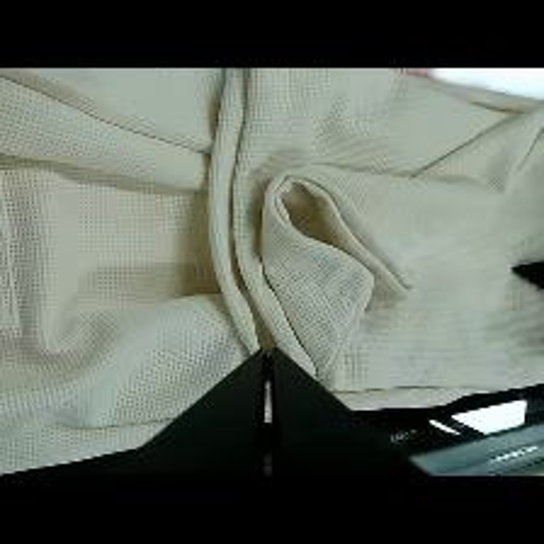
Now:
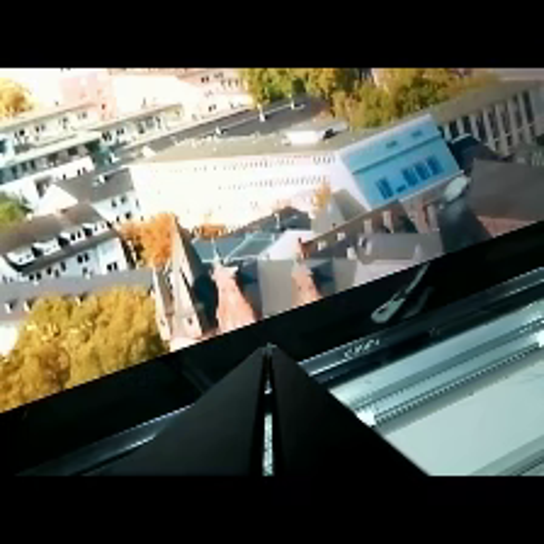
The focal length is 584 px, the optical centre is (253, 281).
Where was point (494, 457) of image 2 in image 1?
out of view
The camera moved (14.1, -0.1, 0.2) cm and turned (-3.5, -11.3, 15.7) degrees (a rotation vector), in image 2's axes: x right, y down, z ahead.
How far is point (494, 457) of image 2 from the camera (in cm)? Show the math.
Match in image 1: out of view, so can't triangulate
Estimated depth ~ 44.0 cm
